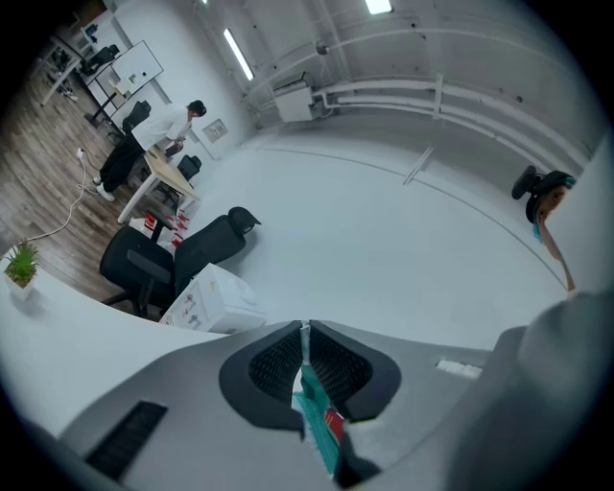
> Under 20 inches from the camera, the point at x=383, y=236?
No.
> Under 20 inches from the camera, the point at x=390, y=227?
No.
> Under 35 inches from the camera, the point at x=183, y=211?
No.
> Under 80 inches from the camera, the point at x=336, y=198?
Yes.
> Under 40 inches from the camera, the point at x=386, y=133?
No.
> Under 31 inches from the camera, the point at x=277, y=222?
No.
